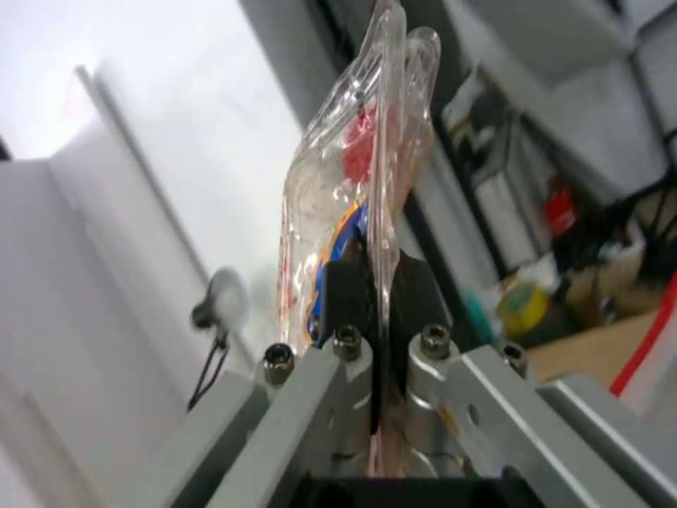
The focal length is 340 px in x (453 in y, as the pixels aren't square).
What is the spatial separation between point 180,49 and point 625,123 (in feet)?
9.114

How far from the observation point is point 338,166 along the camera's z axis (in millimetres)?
150

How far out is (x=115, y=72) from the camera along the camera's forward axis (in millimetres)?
990

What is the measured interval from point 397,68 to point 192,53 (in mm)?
904

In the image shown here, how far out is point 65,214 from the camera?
1.153 m

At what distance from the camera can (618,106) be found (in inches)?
91.00

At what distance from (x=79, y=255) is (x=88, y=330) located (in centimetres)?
20.0

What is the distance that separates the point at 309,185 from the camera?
158mm

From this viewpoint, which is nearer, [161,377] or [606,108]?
[161,377]

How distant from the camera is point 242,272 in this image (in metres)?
1.045

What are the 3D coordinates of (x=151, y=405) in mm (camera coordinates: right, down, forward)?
(-663, 397, 1192)

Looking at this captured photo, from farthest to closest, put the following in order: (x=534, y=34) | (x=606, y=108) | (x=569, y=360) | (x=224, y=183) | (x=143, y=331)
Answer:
1. (x=606, y=108)
2. (x=534, y=34)
3. (x=143, y=331)
4. (x=224, y=183)
5. (x=569, y=360)

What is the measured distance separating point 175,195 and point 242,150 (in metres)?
0.307

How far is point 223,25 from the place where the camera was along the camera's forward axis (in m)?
0.812

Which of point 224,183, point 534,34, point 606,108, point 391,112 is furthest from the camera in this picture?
point 606,108

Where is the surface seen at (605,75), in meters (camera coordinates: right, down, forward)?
(1.764, -0.893, 2.281)

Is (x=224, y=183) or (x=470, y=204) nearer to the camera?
(x=224, y=183)

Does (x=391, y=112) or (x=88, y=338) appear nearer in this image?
(x=391, y=112)

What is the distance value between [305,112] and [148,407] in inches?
37.11

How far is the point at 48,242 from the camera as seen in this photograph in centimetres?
108.0

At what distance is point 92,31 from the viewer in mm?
985

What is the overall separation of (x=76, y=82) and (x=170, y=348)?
711mm

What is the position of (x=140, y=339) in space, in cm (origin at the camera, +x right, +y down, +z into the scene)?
(-72.6, 23.3, 123.6)
